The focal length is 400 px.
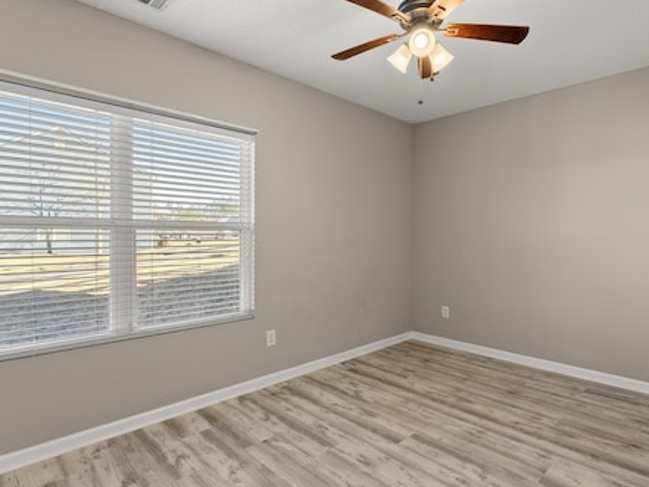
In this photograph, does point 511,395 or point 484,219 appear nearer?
point 511,395

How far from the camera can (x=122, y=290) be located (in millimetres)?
2702

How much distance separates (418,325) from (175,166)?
10.5 feet

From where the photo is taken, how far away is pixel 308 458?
2.31 m

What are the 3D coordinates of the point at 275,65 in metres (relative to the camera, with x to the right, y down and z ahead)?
(-0.38, -1.45, 3.21)

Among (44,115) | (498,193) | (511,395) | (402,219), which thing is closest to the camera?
(44,115)

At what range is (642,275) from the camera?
300 cm

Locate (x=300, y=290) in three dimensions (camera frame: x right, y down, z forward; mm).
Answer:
(-196, 421, 3653)

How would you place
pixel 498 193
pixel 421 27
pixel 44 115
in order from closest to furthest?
pixel 421 27 → pixel 44 115 → pixel 498 193

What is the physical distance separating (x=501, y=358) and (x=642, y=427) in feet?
4.81

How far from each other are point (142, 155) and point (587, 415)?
11.6 feet

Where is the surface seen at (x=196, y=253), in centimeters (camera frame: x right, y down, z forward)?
(-94, 7, 306)

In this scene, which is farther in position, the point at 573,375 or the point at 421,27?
the point at 573,375

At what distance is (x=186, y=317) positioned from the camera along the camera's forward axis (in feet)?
9.87

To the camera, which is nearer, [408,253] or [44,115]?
[44,115]

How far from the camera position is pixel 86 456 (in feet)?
7.92

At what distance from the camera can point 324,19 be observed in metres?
2.47

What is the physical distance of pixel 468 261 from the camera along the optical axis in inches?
165

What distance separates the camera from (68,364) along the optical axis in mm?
2487

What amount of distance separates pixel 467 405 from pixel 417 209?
2.41 meters

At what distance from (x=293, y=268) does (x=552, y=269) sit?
7.85 feet

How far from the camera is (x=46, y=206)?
7.89 ft

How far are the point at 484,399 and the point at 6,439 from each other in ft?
9.80
